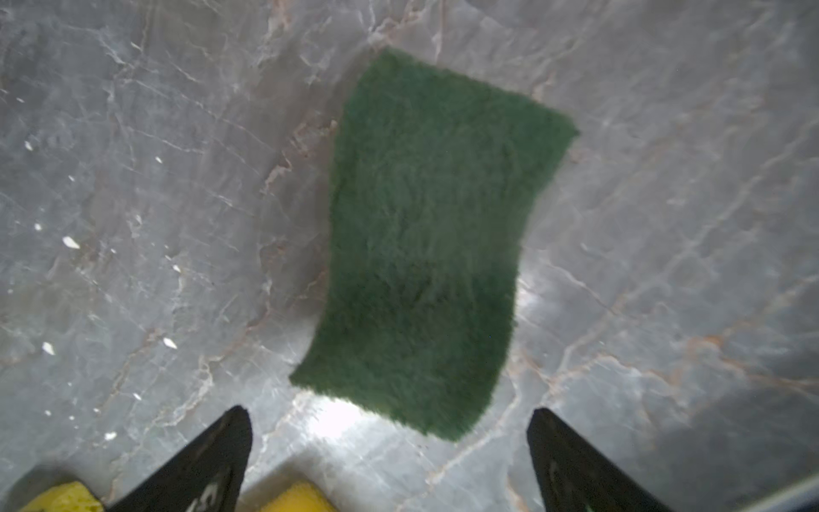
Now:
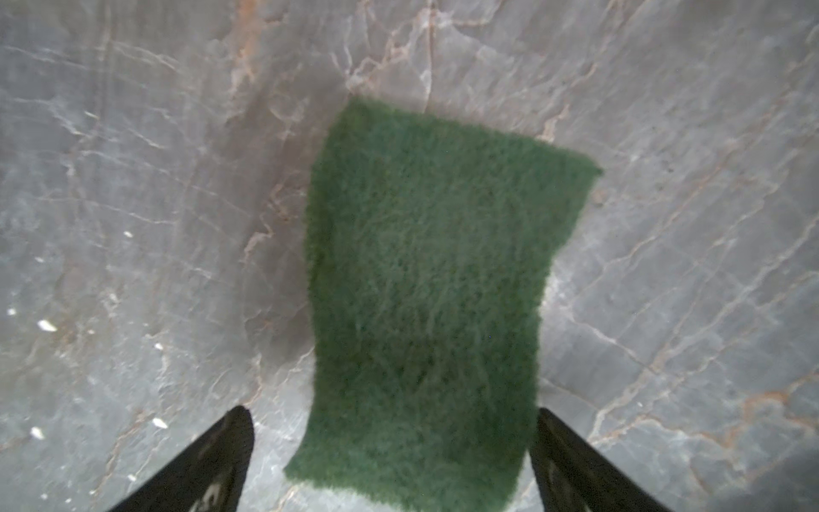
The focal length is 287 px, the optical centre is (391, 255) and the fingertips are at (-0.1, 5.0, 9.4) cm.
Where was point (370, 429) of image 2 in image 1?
[370, 340]
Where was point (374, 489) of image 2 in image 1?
[368, 399]
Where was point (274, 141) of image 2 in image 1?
[301, 84]
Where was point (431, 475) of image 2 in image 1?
[419, 387]
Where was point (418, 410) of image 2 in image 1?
[413, 325]
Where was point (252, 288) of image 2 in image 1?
[269, 217]
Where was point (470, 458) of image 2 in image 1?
[453, 373]
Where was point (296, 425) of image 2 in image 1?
[299, 349]
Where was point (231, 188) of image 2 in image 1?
[259, 124]
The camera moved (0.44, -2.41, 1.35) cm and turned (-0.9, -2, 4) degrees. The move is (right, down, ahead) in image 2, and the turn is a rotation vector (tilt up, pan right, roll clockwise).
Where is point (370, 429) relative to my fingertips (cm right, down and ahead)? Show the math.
In image 1: (370, 340)
Lens distortion: small
With the camera's turn undone = (370, 340) rotated by (0.9, 2, -4) degrees = (386, 336)
Shift in y = 336 - 429 = -93 px
Pixels from centre = 336 - 255 = 81 px
Depth = (focal length * move down - pixels from centre * move ahead) / shift = (287 * (-2.41) - 81 * 1.35) / (-93) = (-691.67 - 109.35) / (-93) = -801.02 / (-93) = 8.6 cm
Right of the camera ≈ -0.6 cm
Down from the camera ≈ 4.9 cm
Offset = (right, down, depth) - fingertips = (-0.6, 4.9, 8.6) - (-0.1, 5.0, 9.4) = (-0.5, -0.1, -0.8) cm
Between the fingers? yes
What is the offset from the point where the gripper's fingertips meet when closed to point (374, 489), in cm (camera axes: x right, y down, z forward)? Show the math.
In image 1: (368, 399)
Lens distortion: small
With the camera's turn undone = (368, 399) rotated by (0.9, 2, -4) degrees = (388, 394)
Shift in y = 394 - 489 = -95 px
Pixels from centre = 394 - 255 = 139 px
Depth = (focal length * move down - pixels from centre * move ahead) / shift = (287 * (-2.41) - 139 * 1.35) / (-95) = (-691.67 - 187.65) / (-95) = -879.32 / (-95) = 9.3 cm
Right of the camera ≈ -0.5 cm
Down from the camera ≈ 7.1 cm
Offset = (right, down, depth) - fingertips = (-0.5, 7.1, 9.3) - (-0.1, 5.0, 9.4) = (-0.4, 2.1, -0.1) cm
Between the fingers? maybe
